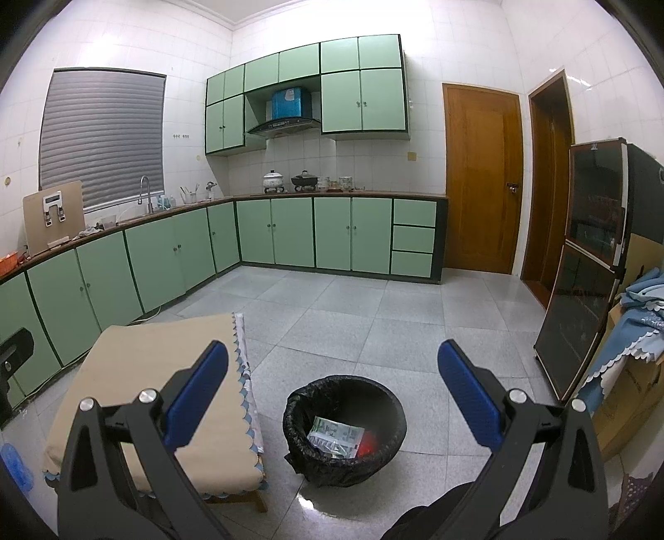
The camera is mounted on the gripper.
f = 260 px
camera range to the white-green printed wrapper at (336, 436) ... 0.71 m
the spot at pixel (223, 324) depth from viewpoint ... 0.72 m
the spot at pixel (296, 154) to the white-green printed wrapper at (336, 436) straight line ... 2.78 m
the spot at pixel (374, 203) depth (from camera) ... 2.12 m
